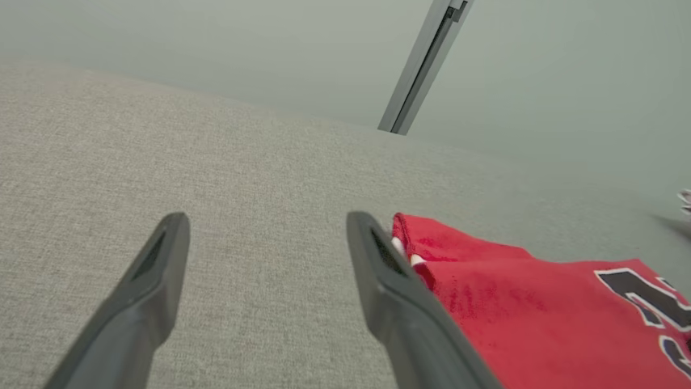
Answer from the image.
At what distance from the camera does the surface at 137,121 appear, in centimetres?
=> About 31.1 centimetres.
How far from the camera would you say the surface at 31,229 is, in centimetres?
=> Maybe 18.8 centimetres.
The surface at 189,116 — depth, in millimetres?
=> It's about 348 millimetres away.
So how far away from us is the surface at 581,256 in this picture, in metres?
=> Estimated at 0.356 metres.
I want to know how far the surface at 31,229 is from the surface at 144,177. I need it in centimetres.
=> Roughly 7.6 centimetres.
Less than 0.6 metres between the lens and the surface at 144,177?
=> yes
